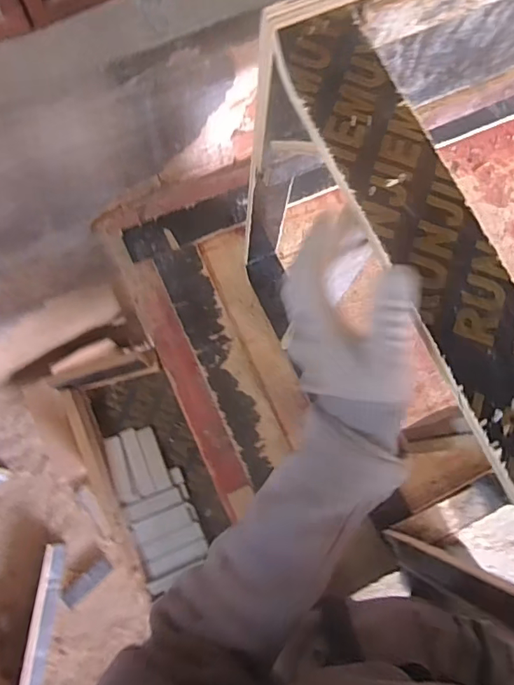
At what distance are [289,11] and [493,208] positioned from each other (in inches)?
29.57

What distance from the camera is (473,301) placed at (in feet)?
1.215

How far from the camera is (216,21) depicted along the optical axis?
0.656 meters

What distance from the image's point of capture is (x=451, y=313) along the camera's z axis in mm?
365

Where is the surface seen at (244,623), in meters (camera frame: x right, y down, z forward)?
(-0.009, 0.207, 0.362)

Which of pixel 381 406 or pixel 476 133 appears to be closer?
pixel 381 406

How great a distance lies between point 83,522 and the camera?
54.42 inches

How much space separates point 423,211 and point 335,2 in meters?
0.205

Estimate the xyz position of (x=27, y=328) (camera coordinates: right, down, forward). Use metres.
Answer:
(-0.559, -0.035, 1.194)

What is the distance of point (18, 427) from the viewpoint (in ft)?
4.732

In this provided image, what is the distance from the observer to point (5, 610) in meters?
1.271

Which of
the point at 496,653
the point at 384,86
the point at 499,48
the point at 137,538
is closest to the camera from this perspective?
the point at 384,86

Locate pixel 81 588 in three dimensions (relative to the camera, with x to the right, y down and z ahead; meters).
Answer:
(-0.479, 0.672, 1.338)

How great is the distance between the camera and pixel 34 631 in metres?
1.264

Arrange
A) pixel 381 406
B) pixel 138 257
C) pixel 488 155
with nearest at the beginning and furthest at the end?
pixel 381 406
pixel 138 257
pixel 488 155

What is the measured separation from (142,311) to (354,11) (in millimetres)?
607

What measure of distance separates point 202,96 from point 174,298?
341 millimetres

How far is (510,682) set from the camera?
0.465 metres

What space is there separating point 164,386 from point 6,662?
933 millimetres

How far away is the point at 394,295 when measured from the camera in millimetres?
326

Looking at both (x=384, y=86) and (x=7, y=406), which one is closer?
(x=384, y=86)

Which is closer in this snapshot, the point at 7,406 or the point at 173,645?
the point at 173,645

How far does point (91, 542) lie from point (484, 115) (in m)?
1.439
